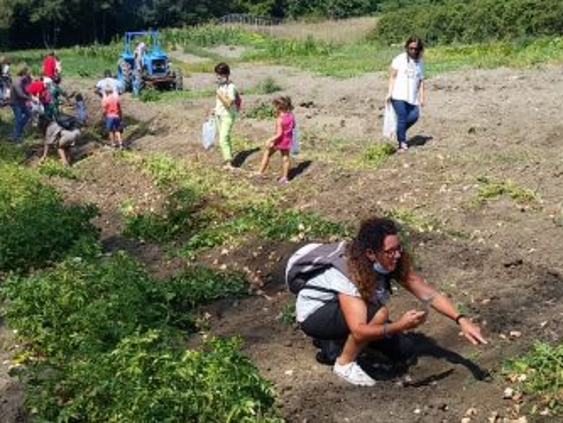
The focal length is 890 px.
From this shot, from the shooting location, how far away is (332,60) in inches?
1308

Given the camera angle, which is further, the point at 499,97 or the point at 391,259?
the point at 499,97

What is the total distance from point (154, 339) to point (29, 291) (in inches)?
78.4

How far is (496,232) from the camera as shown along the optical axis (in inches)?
328

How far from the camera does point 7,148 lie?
16074 millimetres

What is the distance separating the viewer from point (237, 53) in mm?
45677

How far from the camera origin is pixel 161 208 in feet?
36.4

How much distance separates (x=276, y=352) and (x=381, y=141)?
297 inches

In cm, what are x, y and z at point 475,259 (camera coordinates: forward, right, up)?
(733, 160, -40)

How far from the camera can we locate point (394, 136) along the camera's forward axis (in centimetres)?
1217

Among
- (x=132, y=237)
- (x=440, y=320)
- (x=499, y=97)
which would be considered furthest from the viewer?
(x=499, y=97)

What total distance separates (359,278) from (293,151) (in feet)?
21.4

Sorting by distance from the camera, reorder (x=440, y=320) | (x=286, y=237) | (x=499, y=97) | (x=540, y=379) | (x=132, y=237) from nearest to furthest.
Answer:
(x=540, y=379), (x=440, y=320), (x=286, y=237), (x=132, y=237), (x=499, y=97)

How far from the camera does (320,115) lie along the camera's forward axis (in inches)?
652

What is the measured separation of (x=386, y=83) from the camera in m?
21.4

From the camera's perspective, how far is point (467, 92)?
17.8 metres

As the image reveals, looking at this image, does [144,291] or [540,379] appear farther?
[144,291]

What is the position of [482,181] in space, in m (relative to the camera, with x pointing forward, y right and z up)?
(9.62, 2.18, 0.32)

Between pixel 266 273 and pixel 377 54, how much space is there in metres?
27.4

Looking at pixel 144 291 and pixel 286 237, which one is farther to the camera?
pixel 286 237

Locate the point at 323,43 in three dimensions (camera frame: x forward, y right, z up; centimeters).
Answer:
(4370, 208, 826)

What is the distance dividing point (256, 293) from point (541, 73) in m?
13.7

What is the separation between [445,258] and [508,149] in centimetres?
436
